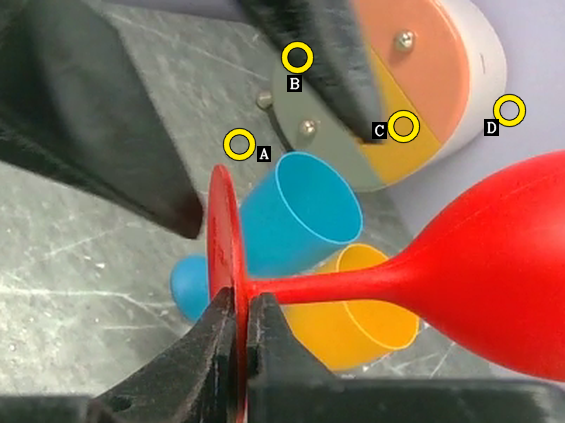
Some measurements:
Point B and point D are 26.5 inches apart.
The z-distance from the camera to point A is 26.2 inches.
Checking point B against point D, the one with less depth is point B.
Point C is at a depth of 24.0 inches.
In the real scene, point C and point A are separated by 7.6 inches, point to point.
